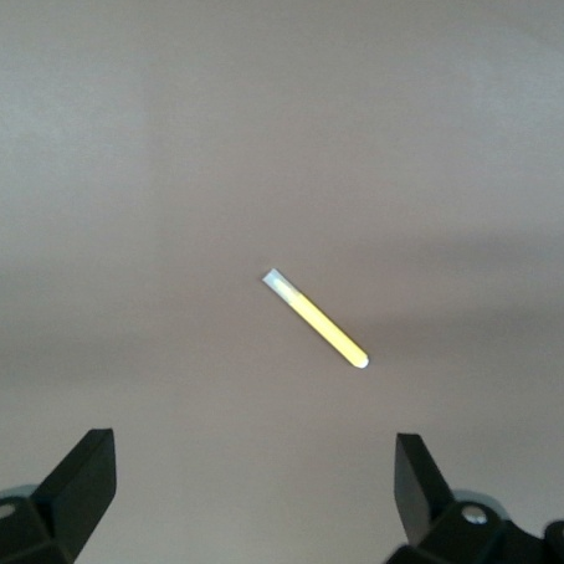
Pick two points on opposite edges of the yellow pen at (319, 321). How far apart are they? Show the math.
Actual size: about 13.6 cm
Endpoints: (267, 272), (366, 365)
Size in pixels = sqrt((366 - 267)^2 + (365 - 272)^2) = 136 px
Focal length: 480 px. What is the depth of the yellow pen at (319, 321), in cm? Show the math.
Depth = focal length * actual size / size in pixels = 480 * 13.6 / 136 = 48.0 cm
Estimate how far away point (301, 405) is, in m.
0.492
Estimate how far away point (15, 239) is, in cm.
44.8
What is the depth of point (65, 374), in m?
0.477
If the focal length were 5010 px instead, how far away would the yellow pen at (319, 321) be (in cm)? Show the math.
Depth = focal length * actual size / size in pixels = 5010 * 13.6 / 136 = 501.0 cm
